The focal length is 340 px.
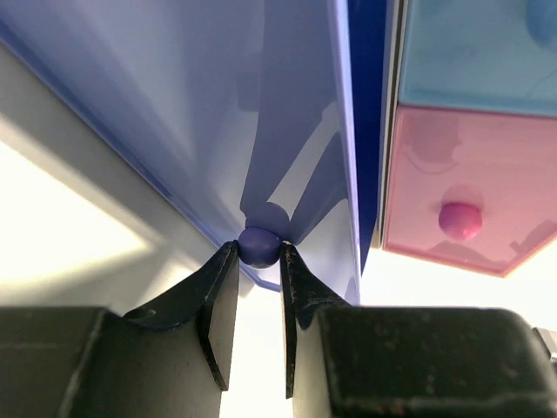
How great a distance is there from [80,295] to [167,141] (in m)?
0.059

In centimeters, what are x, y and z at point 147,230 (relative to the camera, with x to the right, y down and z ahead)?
(-5.0, 0.7, 13.8)

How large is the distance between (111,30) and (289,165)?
52mm

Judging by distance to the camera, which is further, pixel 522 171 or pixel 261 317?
pixel 261 317

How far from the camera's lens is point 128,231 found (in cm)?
12.8

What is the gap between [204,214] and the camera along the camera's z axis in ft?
0.501

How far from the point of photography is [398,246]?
0.234m

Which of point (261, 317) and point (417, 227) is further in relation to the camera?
point (261, 317)

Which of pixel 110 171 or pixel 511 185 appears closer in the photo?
pixel 110 171

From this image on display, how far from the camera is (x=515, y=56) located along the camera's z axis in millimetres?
89

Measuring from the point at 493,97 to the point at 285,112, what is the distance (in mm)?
72

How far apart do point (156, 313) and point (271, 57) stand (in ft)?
0.188

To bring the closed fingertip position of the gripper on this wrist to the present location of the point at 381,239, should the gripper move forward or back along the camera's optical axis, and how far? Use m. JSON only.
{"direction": "forward", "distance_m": 0.082}

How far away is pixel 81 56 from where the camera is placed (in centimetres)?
8.6

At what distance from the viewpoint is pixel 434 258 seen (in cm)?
22.9

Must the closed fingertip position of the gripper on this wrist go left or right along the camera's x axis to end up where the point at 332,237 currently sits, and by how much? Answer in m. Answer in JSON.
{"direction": "right", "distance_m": 0.027}

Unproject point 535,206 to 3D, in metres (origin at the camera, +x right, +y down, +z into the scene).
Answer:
(0.114, -0.002, 0.146)

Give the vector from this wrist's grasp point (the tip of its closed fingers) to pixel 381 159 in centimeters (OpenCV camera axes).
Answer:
(5.4, -4.0, 0.3)

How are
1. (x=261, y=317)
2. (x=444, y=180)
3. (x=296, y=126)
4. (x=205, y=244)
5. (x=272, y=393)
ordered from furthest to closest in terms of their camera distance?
(x=272, y=393) → (x=261, y=317) → (x=205, y=244) → (x=444, y=180) → (x=296, y=126)

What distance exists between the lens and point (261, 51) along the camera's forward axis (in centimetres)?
6.5

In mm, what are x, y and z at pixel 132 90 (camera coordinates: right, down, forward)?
(-37, -33, 91)

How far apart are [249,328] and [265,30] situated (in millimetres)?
240

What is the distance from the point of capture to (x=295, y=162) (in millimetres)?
92

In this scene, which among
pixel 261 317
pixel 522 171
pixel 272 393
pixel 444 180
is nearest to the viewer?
pixel 522 171

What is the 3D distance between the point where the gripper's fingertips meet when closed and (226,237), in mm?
25

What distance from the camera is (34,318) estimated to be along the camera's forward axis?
33mm
